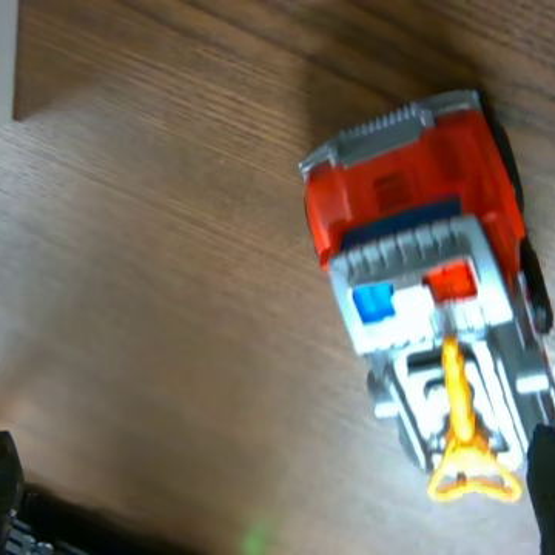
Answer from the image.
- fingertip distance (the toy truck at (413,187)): 8.0 cm
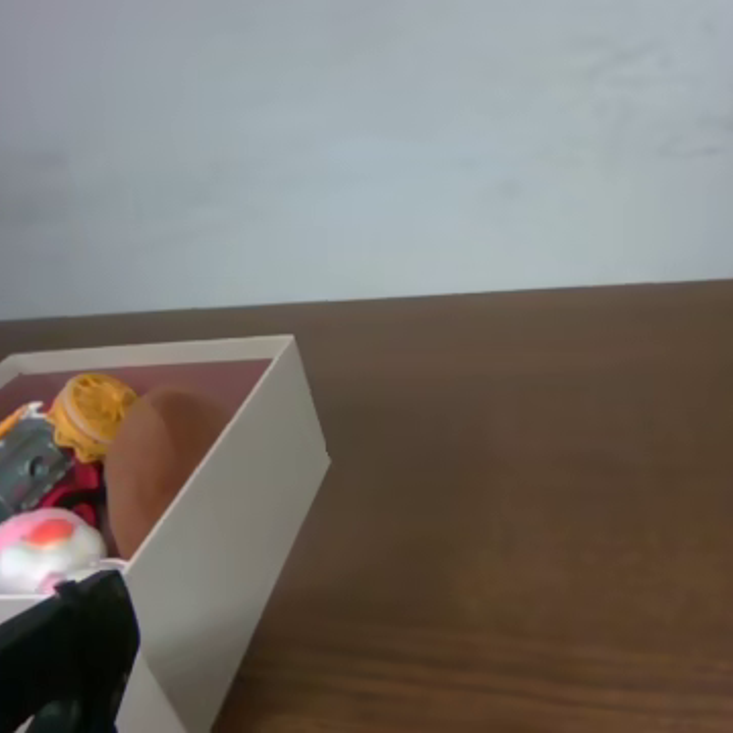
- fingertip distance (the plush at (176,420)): 27.7 cm
